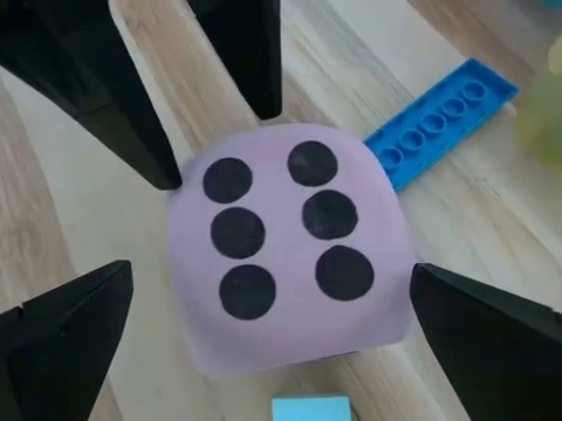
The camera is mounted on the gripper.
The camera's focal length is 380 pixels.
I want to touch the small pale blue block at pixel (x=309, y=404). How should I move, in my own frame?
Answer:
The fingertips need to go 1.8 cm to the right, 7.4 cm down and 2.4 cm forward.
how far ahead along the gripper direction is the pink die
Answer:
Roughly 0.9 cm ahead of the tips.
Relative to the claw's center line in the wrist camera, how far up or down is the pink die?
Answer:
0.4 cm up in the wrist view.
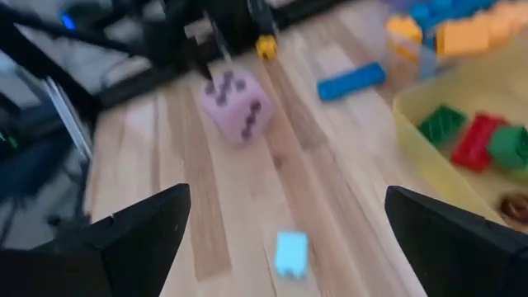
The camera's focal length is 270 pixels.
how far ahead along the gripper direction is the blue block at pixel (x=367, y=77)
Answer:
Roughly 30.9 cm ahead of the tips.
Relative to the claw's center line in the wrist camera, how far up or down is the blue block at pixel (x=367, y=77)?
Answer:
1.8 cm up in the wrist view.
